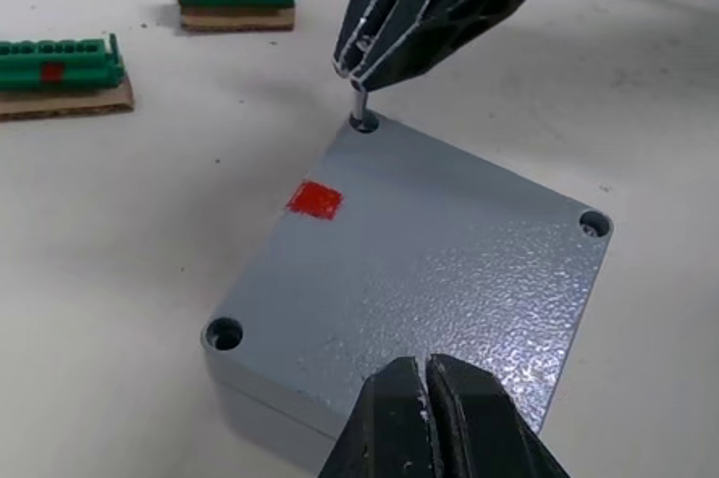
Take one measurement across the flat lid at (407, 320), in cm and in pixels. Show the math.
Actual span ≈ 7.0 cm
Endpoints: (257, 252), (556, 387)
Span in the image = √((556 − 257)² + (387 − 252)²) = 328 px
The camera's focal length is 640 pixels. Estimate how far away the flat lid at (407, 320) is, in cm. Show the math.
Depth = focal length × actual span ÷ span in the image = 640 × 7.0 ÷ 328 = 13.7 cm
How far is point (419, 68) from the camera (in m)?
0.15
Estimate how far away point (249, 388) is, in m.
0.14
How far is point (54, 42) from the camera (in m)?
0.21
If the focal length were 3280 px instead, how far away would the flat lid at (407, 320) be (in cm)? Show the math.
Depth = focal length × actual span ÷ span in the image = 3280 × 7.0 ÷ 328 = 70.0 cm
